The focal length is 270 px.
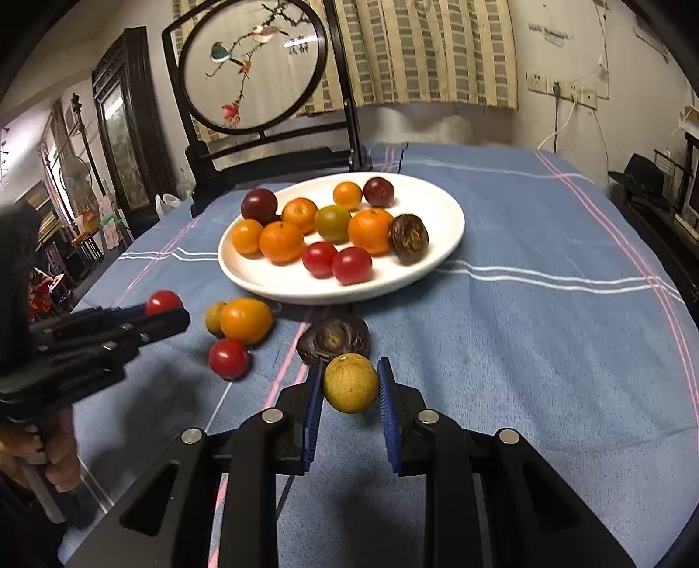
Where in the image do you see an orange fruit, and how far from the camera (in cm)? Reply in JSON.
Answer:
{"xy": [246, 320], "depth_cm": 18.4}

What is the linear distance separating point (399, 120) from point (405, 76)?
21.9 centimetres

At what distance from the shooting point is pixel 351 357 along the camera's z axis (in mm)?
116

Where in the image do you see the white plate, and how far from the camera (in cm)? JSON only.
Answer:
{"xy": [441, 255], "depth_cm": 19.1}

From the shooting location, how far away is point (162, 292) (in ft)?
0.510

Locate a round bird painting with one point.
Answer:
(253, 65)

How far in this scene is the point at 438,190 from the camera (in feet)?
0.932

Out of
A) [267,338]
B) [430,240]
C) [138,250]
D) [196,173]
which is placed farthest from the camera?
[196,173]

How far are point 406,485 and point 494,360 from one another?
94mm

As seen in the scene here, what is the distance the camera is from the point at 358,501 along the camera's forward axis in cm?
10.9

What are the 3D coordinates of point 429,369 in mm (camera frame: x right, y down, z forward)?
(49, 45, 159)

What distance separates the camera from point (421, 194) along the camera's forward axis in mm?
303

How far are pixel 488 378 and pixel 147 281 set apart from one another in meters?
0.418

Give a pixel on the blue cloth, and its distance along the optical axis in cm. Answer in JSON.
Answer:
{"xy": [545, 341], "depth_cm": 15.3}

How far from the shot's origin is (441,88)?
717 mm

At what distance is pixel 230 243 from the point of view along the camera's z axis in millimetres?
268

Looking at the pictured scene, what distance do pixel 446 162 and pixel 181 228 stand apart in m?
0.518

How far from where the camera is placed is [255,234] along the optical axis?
0.254 meters

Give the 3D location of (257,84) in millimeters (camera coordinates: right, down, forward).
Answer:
(-163, -368, 337)

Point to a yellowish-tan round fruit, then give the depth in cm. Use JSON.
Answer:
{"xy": [350, 382], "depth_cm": 10.5}

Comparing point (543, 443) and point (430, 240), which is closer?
point (543, 443)

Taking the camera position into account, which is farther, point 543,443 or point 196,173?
point 196,173
